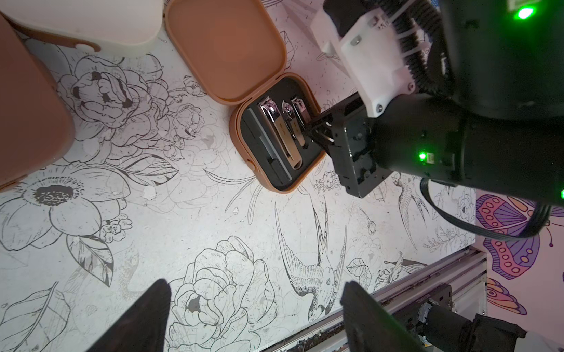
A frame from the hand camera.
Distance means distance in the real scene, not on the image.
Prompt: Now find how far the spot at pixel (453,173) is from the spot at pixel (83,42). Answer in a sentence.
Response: As the crow flies, the spot at pixel (83,42) to the spot at pixel (453,173) is 26.5 centimeters.

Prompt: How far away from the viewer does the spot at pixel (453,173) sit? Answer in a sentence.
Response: The scene depth at the spot at pixel (453,173) is 15.1 centimeters.

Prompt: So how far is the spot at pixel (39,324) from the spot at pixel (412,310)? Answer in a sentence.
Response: The estimated distance from the spot at pixel (412,310) to the spot at pixel (39,324) is 50.8 centimeters.

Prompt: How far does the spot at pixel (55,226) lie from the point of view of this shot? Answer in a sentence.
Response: The spot at pixel (55,226) appears at a camera distance of 16.2 centimeters.

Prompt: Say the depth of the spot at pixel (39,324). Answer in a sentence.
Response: The camera is separated from the spot at pixel (39,324) by 16.0 centimeters.

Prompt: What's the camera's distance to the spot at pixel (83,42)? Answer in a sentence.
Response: The range from the camera to the spot at pixel (83,42) is 15.0 centimeters.

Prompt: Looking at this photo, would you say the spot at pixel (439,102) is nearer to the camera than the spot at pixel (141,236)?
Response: yep

